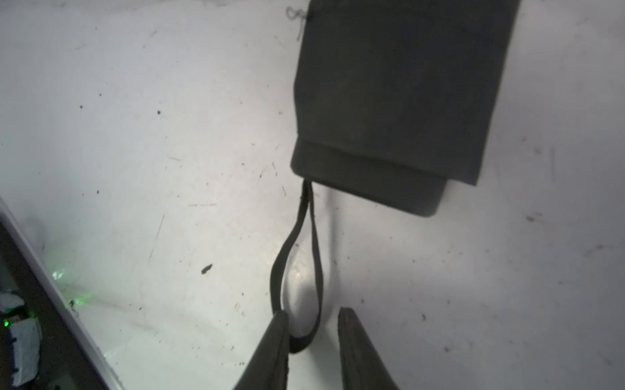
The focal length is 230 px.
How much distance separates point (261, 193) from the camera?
112 millimetres

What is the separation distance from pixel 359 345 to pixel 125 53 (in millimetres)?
197

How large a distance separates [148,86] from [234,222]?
9.6cm

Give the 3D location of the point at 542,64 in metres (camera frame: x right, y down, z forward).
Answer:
(0.086, -0.046, 0.084)

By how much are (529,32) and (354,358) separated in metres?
0.126

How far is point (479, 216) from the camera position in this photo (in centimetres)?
8.7

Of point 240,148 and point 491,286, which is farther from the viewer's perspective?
point 240,148

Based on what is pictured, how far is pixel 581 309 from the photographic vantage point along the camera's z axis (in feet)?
0.255

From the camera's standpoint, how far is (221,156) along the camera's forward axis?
11.9 cm

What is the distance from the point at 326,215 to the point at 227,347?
8.0 cm

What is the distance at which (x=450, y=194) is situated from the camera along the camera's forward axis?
0.090 meters

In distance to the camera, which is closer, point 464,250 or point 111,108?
point 464,250

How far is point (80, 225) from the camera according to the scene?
14.6 centimetres

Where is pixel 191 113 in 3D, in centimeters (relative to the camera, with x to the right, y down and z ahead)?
(-6.7, -4.2, 12.6)

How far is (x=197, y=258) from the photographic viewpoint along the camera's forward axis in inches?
4.74

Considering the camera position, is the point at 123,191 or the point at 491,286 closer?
the point at 491,286

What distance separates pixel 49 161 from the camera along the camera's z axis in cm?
15.7
